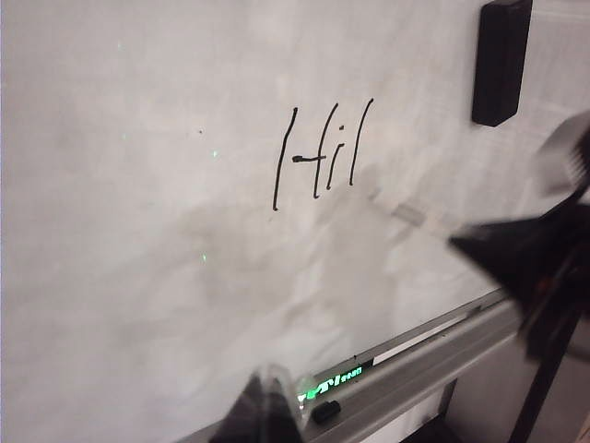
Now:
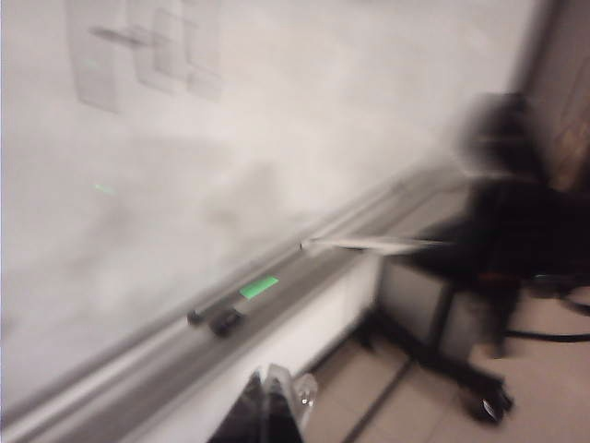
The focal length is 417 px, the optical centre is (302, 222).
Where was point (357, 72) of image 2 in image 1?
[463, 192]
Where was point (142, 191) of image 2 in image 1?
[279, 277]
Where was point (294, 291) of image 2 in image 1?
[377, 386]
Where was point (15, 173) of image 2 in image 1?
[202, 254]
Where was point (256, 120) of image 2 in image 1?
[375, 226]
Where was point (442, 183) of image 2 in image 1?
hidden
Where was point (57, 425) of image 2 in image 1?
out of view
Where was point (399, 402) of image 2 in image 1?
out of view
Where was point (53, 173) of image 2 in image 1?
[225, 257]
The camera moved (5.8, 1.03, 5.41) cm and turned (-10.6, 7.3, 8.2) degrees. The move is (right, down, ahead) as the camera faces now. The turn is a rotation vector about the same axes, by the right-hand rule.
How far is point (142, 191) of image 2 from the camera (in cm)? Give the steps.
Same point in image 1: (279, 277)
Lens distortion: small
With the camera's turn undone = (279, 277) rotated by (10.6, -7.3, -8.2) degrees = (228, 206)
Parallax in x = 228 − 142 = 86 px
Pixels from centre = 228 − 302 = -74 px
Depth = (focal length × move right − pixels from centre × move ahead) / parallax = (417 × 5.8 − (-74) × 5.41) / 86 = (2418.6 − (-400.34)) / 86 = 2818.94 / 86 = 32.8 cm
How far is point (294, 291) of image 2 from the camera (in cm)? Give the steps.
Same point in image 1: (377, 386)
Lens distortion: small
With the camera's turn undone = (377, 386) rotated by (10.6, -7.3, -8.2) degrees = (336, 293)
Parallax in x = 336 − 294 = 42 px
Pixels from centre = 336 − 302 = 34 px
Depth = (focal length × move right − pixels from centre × move ahead) / parallax = (417 × 5.8 − 34 × 5.41) / 42 = (2418.6 − 183.94) / 42 = 2234.66 / 42 = 53.2 cm
